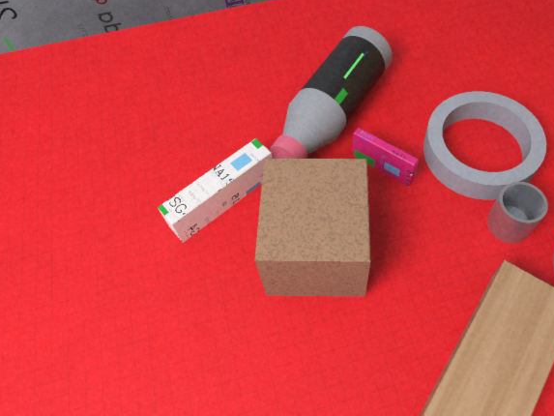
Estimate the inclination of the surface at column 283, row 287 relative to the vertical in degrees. 0
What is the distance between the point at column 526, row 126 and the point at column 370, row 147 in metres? 0.14
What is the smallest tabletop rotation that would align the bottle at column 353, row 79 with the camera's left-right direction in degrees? 57
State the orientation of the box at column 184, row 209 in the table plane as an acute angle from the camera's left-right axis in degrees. 40
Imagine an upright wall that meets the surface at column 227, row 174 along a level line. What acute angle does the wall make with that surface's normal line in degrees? 0
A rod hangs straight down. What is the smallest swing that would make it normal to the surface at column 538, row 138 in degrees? 0
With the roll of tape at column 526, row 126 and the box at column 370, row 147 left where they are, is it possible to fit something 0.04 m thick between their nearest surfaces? no
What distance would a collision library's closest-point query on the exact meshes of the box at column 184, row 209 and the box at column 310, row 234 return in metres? 0.02
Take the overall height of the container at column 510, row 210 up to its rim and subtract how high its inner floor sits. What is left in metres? 0.03
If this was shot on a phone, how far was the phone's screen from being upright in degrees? 61
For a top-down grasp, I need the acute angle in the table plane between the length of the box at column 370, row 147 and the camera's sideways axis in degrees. 37
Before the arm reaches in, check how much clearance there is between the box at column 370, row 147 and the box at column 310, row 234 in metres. 0.04
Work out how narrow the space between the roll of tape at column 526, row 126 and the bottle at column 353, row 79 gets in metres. 0.06
